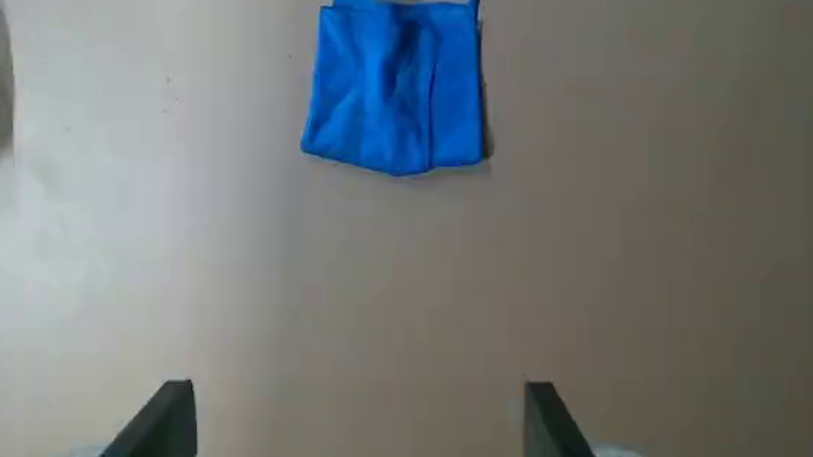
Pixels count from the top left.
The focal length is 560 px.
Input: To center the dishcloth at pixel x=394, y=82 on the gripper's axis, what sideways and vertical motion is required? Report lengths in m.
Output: right: 0.007 m, then up: 0.112 m
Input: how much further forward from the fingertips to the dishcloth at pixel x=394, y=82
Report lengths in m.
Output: 0.353 m
